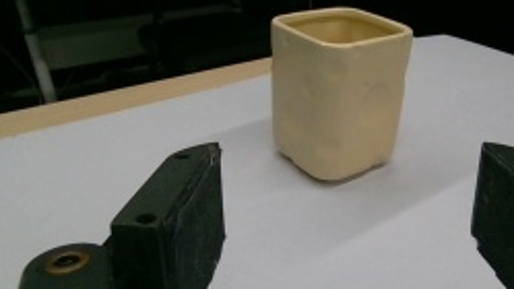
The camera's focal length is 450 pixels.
the cup observed depth:
28.1 cm
max dimension of the cup:
13.7 cm
estimated width of the cup:
9.7 cm
